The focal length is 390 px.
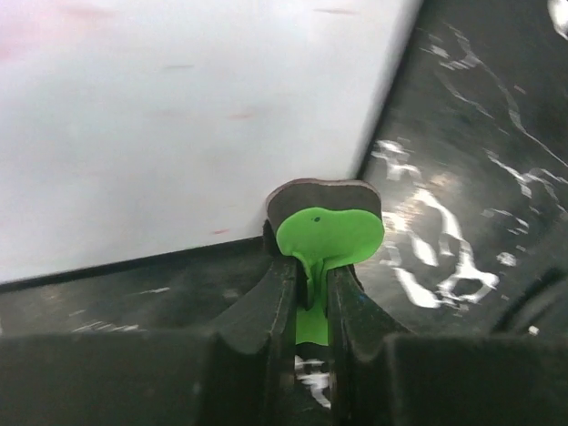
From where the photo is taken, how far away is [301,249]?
124 mm

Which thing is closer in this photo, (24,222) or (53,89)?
(53,89)

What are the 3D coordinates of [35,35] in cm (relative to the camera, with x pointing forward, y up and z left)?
(7.5, 3.2, 4.5)

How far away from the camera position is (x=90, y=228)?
0.378 ft

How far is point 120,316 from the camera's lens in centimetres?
17.9

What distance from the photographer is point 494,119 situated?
185 mm

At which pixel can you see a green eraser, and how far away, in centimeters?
(329, 233), 12.0 centimeters

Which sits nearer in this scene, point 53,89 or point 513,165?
point 53,89

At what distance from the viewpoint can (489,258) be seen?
0.184 metres

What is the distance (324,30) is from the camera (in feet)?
0.279

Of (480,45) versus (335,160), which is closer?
(335,160)

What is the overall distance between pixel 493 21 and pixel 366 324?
180 mm

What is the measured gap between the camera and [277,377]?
0.245 feet

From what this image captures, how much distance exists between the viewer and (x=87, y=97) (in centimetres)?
8.6

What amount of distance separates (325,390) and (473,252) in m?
0.097

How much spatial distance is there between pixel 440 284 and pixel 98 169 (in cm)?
15.3

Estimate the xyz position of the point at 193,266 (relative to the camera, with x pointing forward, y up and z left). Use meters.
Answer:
(0.180, -0.024, 0.040)

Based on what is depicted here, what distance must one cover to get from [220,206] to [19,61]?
0.197 feet
